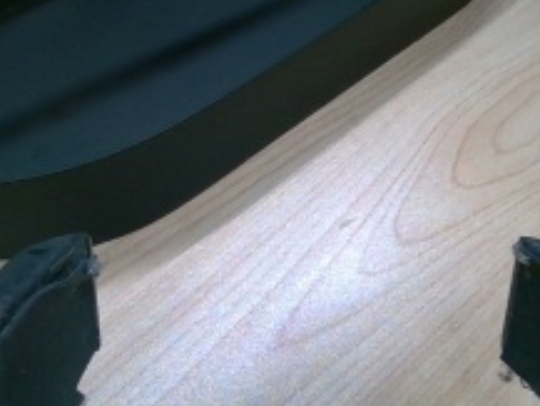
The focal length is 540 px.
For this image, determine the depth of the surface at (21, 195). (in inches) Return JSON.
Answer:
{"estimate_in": 5.3}
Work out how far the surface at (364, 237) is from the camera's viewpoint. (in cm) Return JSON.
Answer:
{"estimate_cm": 15.5}
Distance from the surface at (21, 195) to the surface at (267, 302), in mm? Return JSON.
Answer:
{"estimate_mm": 69}
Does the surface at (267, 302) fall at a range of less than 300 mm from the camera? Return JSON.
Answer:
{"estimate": true}
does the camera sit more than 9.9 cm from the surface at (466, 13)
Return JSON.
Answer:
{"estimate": true}
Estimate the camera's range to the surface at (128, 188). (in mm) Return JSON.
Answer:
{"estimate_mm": 146}
